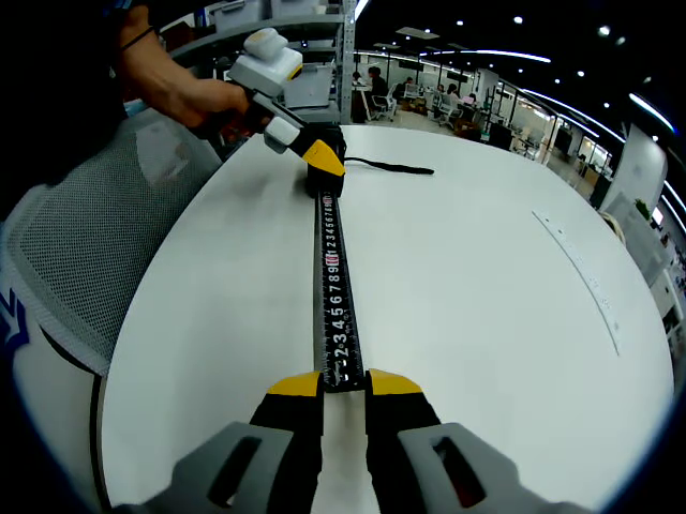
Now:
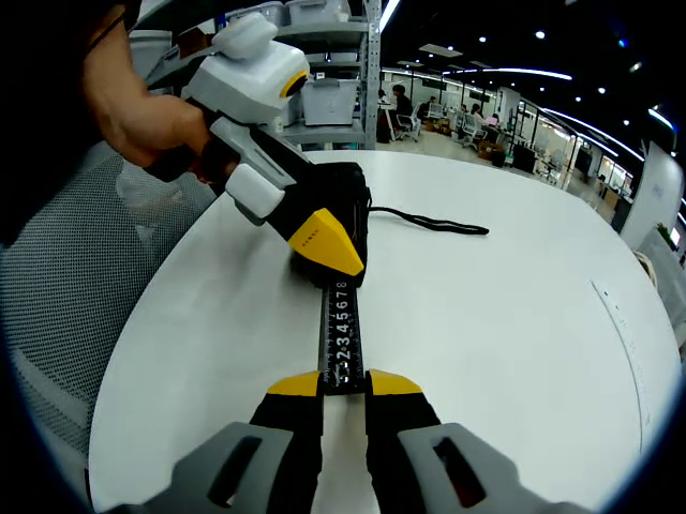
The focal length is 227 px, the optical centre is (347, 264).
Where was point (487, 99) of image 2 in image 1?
[464, 79]
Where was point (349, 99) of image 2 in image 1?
[326, 82]
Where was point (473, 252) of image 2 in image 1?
[419, 182]
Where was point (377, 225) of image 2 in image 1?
[350, 168]
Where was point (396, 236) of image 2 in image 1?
[362, 173]
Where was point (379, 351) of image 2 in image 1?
[353, 224]
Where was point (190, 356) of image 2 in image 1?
[225, 241]
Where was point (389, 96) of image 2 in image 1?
[365, 78]
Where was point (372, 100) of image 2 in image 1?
[347, 83]
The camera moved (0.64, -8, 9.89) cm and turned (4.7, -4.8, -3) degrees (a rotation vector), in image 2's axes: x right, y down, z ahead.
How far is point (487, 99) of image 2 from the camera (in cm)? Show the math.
Match in image 1: (464, 79)
Lens distortion: too large to triangulate
Estimated depth ~ 386.3 cm
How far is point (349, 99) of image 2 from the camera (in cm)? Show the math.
Match in image 1: (326, 82)
Lens distortion: too large to triangulate
Estimated depth ~ 91.3 cm
